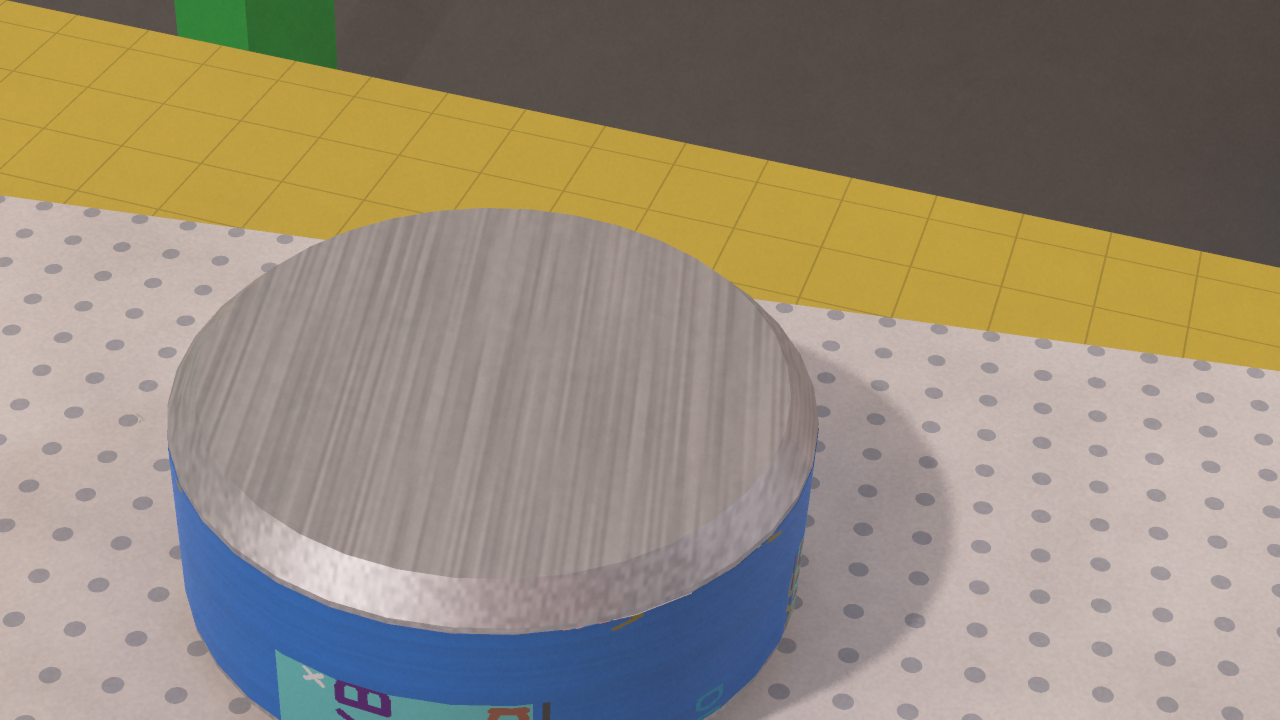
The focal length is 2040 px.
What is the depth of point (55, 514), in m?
0.292
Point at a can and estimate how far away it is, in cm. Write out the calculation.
Location: (491, 476)
Edge pixels: (170, 464), (813, 464)
Size in pixels = 813 - 170 = 643 px
Physical size: about 8.1 cm
Depth = focal length * physical size / size in pixels = 2040 * 8.1 / 643 = 25.7 cm
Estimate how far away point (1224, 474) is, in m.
0.312
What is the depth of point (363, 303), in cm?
27.7
